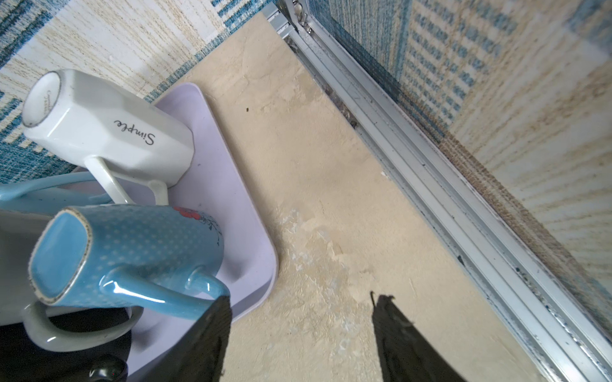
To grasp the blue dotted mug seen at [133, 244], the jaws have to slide left.
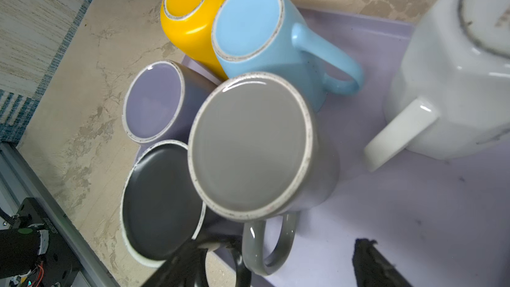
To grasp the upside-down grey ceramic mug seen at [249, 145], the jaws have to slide left.
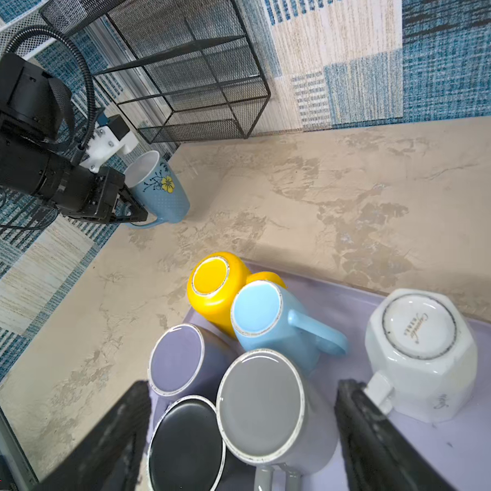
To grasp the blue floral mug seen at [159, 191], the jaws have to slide left.
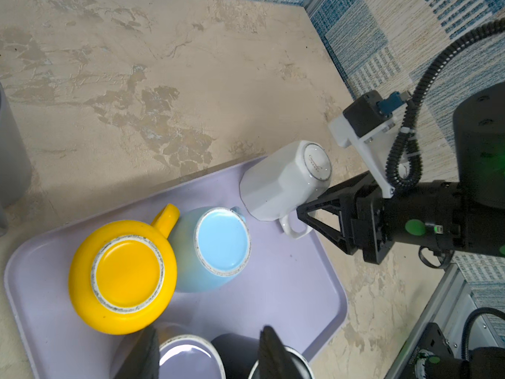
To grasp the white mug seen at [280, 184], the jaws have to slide right.
